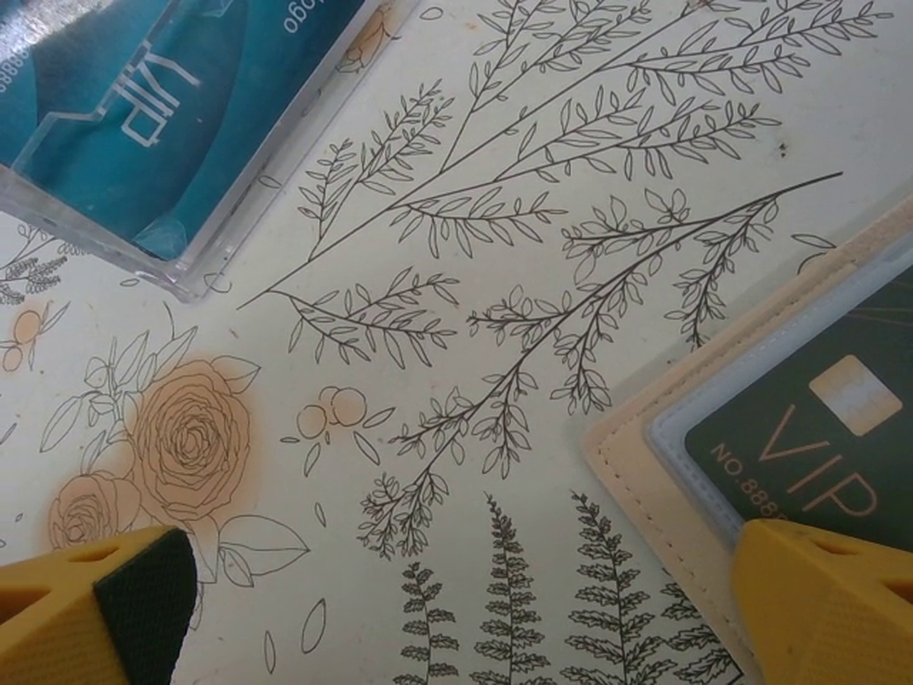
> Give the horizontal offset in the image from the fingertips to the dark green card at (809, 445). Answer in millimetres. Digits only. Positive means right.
58
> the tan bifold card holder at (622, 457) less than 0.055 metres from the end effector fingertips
yes
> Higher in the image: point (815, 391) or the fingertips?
point (815, 391)
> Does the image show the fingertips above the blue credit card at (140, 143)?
no
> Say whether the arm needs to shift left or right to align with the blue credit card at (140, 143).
left
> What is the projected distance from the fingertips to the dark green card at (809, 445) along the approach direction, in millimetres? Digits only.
8
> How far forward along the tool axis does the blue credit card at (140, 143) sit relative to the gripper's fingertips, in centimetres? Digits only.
7.0
